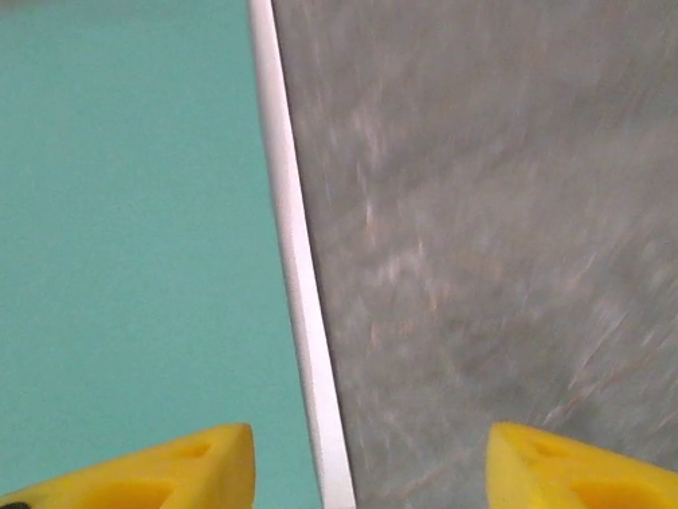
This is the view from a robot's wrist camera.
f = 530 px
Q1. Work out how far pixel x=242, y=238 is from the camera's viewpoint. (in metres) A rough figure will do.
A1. 0.27 metres.

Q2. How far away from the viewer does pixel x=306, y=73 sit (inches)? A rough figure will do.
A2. 10 inches.

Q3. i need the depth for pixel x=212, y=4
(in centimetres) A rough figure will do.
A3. 29 centimetres.

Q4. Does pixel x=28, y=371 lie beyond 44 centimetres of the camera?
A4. Nope.

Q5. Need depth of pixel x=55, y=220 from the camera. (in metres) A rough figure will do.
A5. 0.31 metres.

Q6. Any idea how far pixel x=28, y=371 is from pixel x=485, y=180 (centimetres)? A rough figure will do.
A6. 27 centimetres.

